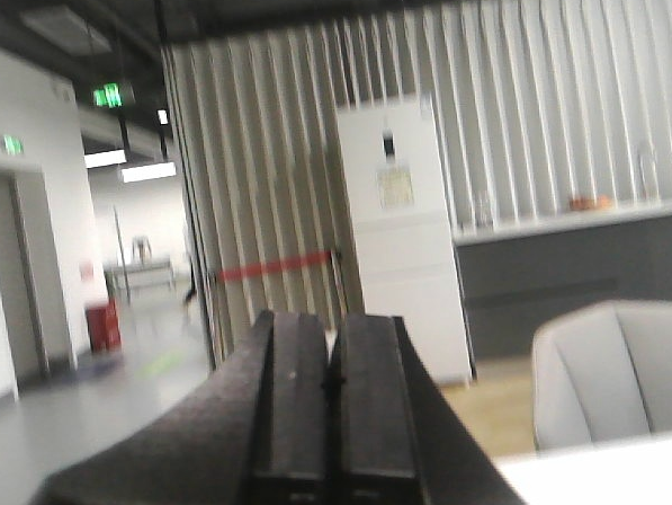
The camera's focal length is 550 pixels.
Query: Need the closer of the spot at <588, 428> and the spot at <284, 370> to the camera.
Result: The spot at <284, 370>.
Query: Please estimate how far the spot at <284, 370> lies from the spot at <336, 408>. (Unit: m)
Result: 0.011 m.
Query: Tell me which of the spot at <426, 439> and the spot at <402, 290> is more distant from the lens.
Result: The spot at <402, 290>.
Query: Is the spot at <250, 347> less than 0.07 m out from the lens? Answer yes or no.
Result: No.
